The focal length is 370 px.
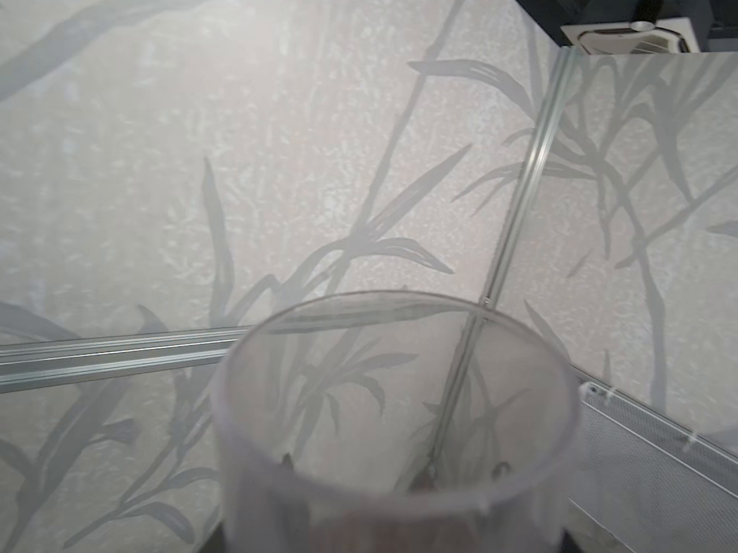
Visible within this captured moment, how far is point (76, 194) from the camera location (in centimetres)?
36.6

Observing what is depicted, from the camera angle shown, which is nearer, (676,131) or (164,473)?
(164,473)

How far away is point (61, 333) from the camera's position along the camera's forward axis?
397mm

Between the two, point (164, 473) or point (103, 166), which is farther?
point (164, 473)

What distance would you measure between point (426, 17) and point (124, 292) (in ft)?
1.688

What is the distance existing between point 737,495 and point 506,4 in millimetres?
803

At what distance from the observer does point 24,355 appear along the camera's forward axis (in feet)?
1.179

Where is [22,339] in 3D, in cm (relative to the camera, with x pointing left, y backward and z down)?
(33.5, -37.9, 5.8)

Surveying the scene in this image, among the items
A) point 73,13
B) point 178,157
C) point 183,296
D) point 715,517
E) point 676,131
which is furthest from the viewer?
point 676,131

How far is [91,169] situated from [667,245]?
0.833 meters

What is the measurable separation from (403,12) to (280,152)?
9.87 inches

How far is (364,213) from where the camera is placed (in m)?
0.578

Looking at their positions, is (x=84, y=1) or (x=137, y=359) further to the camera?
(x=137, y=359)

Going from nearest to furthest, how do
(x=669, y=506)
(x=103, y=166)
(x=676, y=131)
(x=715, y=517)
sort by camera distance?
(x=103, y=166) < (x=715, y=517) < (x=669, y=506) < (x=676, y=131)

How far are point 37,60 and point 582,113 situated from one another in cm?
83.2

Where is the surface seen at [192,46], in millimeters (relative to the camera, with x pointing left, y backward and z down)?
(174, -378, -214)

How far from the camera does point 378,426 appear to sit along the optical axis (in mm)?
100

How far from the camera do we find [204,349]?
46.7 centimetres

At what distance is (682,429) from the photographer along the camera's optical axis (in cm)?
56.7

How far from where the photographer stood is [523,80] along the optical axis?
69.7 centimetres

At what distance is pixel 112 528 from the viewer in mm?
504

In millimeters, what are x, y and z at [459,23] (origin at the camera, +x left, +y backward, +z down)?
(-142, -558, -365)

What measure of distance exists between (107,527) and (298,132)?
539 mm
